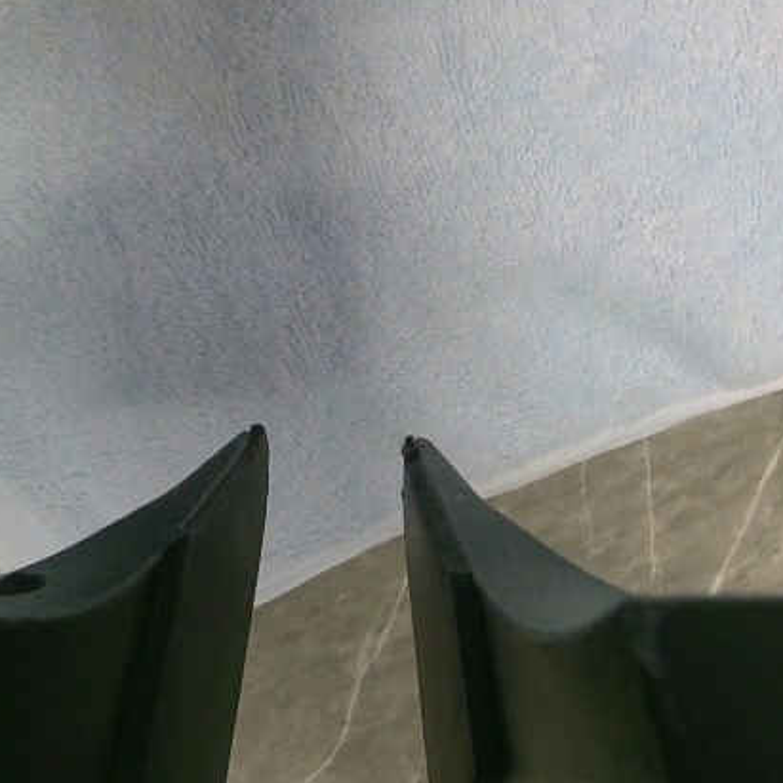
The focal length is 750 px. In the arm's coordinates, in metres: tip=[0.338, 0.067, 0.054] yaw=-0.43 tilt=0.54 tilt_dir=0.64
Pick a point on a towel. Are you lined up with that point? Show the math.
Towel: pixel (524, 185)
Spot straight below the gripper: (292, 365)
Gap right in the picture ≈ 0.060 m
Gap up in the picture ≈ 0.043 m
Picture right, in the arm's axes = (cos(yaw), sin(yaw)) = (cos(-0.43), sin(-0.43)) = (0.909, -0.417)
Picture up, in the arm's axes = (-sin(yaw), cos(yaw)) = (0.417, 0.909)
Move = gap right × picture right + gap up × picture up = 0.060 × (0.909, -0.417) + 0.043 × (0.417, 0.909) = (0.072, 0.014) m
Target = tip + move = (0.338, 0.067) + (0.072, 0.014) = (0.410, 0.081) m
Distance to move = √(0.072² + 0.014²) = 0.073 m
Lined up (within 0.02 m)? 0.073 ≥ 0.02, so no
